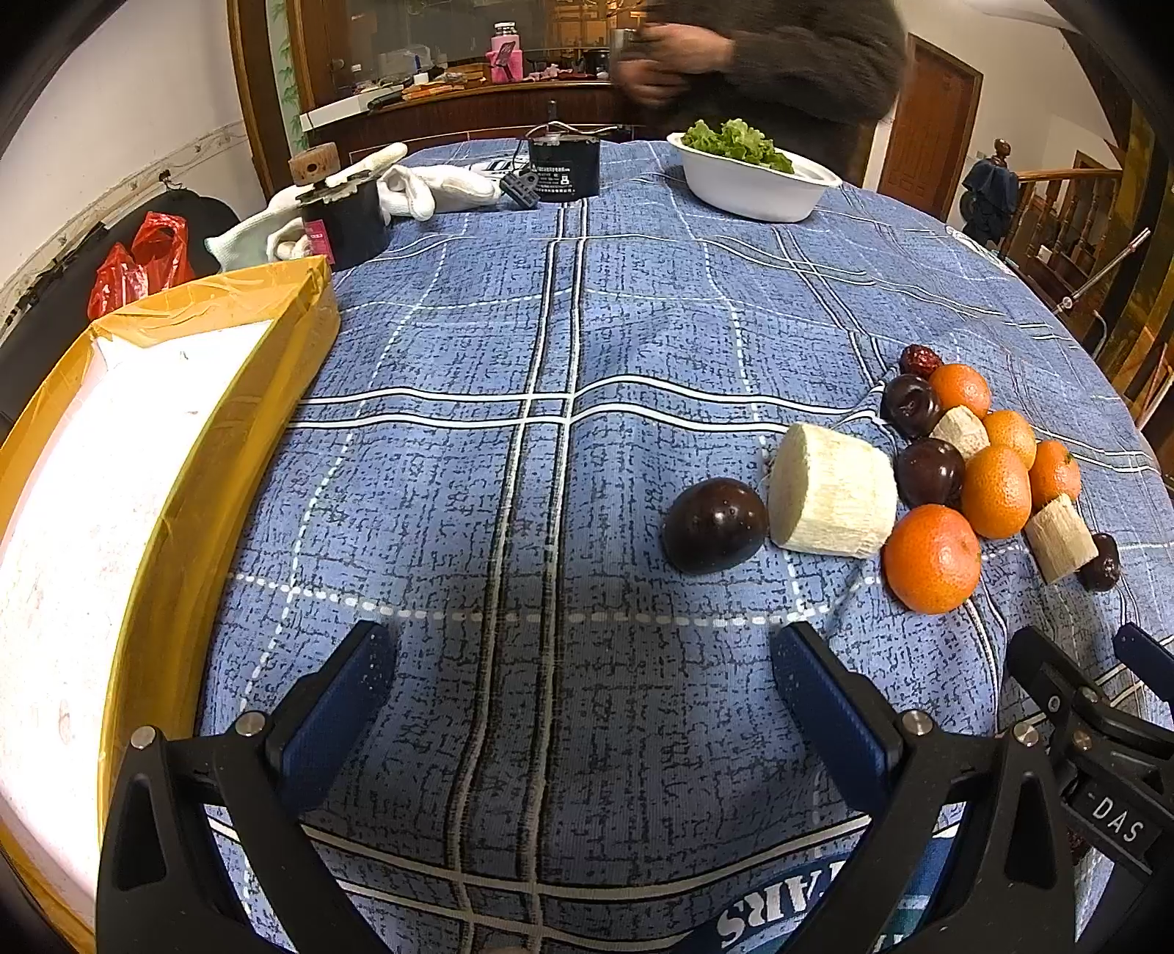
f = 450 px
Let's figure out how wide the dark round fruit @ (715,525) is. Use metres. 0.029 m.
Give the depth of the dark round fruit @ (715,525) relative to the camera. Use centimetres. 10.9 cm.
